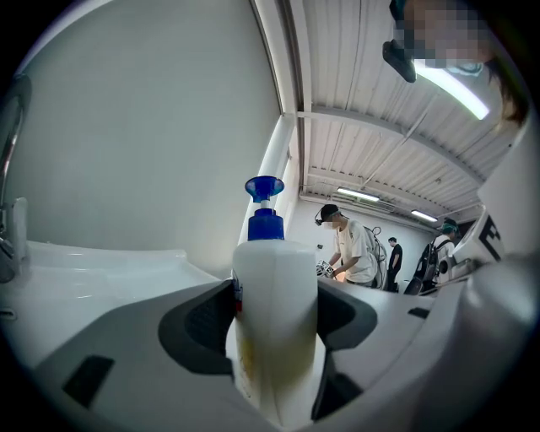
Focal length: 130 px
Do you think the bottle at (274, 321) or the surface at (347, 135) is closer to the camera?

bottle at (274, 321)

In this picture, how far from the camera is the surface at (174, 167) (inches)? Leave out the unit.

17.4

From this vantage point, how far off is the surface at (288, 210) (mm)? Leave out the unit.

2870

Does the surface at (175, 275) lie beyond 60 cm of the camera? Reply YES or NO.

NO.

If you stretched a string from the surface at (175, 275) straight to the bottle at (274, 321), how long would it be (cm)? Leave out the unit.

40.8

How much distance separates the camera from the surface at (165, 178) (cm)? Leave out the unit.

42.0

